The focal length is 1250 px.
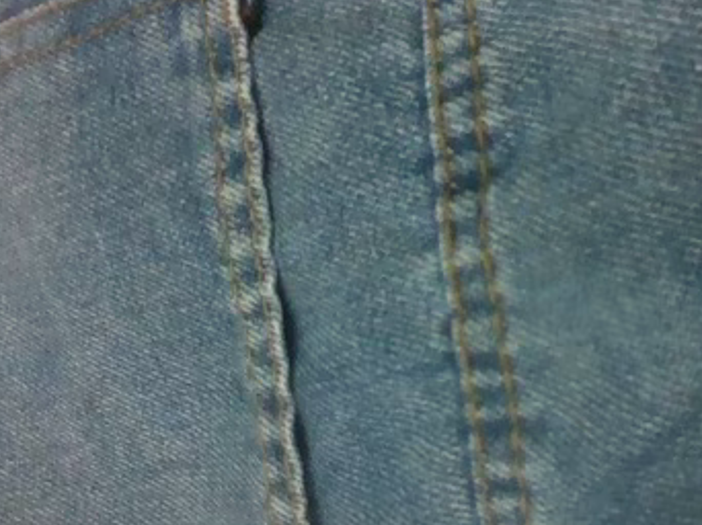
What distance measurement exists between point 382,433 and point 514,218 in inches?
1.36

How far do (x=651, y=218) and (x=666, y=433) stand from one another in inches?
0.95

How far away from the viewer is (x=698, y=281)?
0.436 feet

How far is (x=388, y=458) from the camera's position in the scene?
16.1cm

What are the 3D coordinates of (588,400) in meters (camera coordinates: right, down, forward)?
(0.027, 0.016, 0.142)

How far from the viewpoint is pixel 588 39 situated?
140 mm

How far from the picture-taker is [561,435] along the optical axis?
0.14m

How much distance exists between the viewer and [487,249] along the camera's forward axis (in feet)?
0.49

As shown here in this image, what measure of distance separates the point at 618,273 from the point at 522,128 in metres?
0.02

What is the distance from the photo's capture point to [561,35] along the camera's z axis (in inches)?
5.56

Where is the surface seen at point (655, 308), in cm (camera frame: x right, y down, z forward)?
(3.4, 0.5, 13.6)

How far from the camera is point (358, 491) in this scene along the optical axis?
0.17 m

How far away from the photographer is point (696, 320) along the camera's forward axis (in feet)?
0.44

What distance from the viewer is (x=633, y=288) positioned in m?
0.14

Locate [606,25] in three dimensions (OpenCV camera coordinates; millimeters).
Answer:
(28, -26, 138)
